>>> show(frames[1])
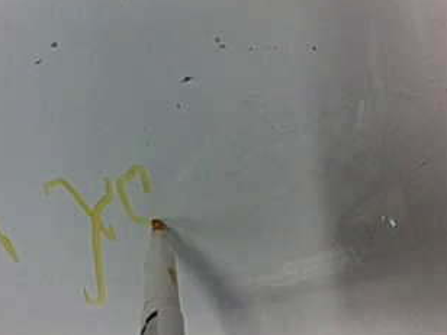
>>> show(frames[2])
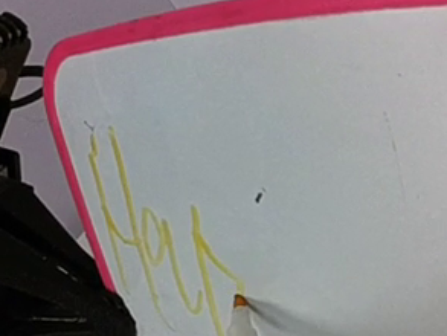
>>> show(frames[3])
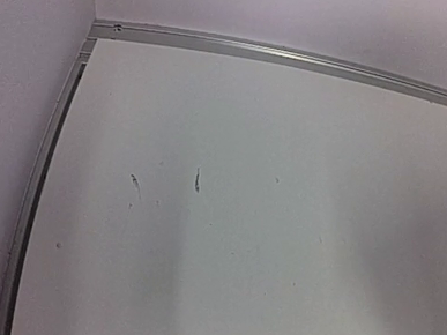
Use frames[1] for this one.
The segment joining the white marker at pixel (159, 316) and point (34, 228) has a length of 6 cm.
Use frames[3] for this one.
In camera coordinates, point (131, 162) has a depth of 40 cm.
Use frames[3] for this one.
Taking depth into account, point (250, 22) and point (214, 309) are 37 cm apart.
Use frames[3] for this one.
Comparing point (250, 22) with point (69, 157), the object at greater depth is point (250, 22).
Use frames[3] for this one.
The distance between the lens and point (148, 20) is 52 cm.
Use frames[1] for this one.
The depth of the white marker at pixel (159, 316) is 11 cm.
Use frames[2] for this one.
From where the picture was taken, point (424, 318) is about 10 cm away.
